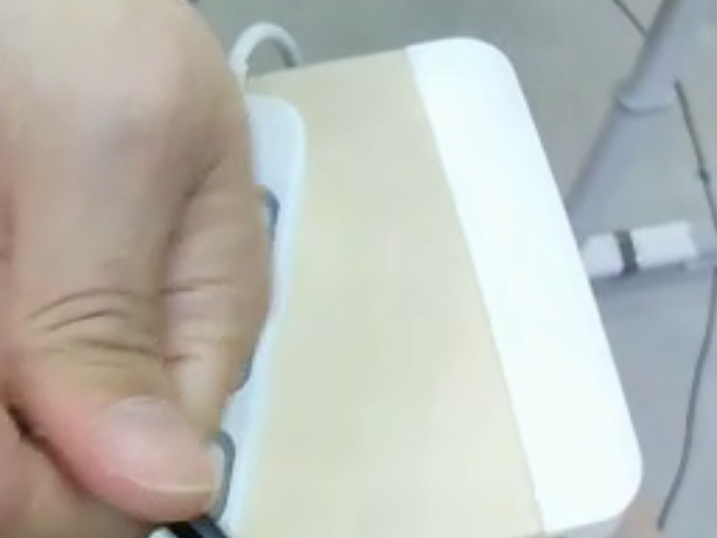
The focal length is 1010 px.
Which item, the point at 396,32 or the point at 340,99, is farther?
the point at 396,32

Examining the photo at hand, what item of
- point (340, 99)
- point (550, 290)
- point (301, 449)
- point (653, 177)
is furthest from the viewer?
point (653, 177)

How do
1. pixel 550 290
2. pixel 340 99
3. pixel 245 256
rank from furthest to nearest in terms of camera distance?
1. pixel 340 99
2. pixel 550 290
3. pixel 245 256

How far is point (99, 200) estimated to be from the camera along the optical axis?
145 millimetres

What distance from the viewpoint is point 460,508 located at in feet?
1.11

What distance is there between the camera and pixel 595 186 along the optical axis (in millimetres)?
1129

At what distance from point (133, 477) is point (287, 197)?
21.2cm

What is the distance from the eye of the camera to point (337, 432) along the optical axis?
1.136ft

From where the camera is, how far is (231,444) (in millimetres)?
305

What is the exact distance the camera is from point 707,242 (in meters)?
1.42

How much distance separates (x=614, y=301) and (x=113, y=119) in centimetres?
131.9

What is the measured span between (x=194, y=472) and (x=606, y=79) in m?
1.55

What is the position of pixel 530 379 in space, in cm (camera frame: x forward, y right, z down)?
(35.6, 6.2, 3.8)

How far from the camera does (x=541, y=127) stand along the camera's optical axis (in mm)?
1544

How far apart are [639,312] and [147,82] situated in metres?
1.32

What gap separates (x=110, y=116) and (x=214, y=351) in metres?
0.04

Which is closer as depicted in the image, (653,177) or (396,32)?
(653,177)

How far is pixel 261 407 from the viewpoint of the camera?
0.32 m

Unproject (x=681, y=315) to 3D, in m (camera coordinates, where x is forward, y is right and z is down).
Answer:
(1.399, 0.463, 0.059)

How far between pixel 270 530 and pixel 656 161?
128.6 centimetres

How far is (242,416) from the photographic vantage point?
308mm

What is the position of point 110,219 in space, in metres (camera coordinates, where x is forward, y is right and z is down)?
(0.146, -0.036, -0.007)

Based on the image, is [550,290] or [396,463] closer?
[396,463]
